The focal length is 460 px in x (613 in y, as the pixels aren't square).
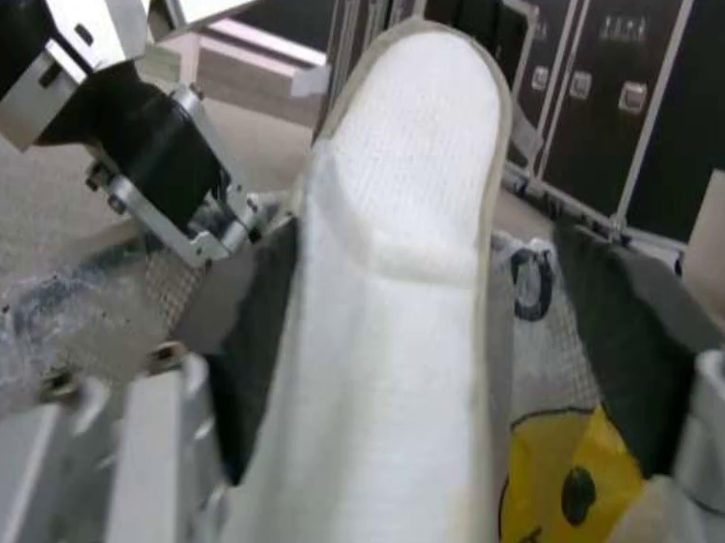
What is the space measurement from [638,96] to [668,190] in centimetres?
42.8

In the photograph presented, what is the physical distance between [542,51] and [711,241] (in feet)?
5.203

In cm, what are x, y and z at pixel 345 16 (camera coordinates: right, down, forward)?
(-7.1, -83.1, 192.0)

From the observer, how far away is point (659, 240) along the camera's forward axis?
227.8 centimetres

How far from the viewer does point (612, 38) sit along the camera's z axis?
7.545ft

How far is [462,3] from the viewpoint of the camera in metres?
1.470

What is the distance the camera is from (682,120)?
2.112 meters

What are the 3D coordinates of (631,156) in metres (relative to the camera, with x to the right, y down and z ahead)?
(1.359, -0.435, 2.144)

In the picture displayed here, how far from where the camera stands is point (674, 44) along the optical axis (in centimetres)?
196.6

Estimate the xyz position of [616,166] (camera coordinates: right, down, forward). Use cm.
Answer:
(132.4, -40.9, 222.0)

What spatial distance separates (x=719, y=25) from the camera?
6.481ft

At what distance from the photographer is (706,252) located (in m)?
1.624

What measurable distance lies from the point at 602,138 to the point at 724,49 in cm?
61.9

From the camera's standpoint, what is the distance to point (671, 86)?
2029 mm

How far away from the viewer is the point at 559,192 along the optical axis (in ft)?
8.474
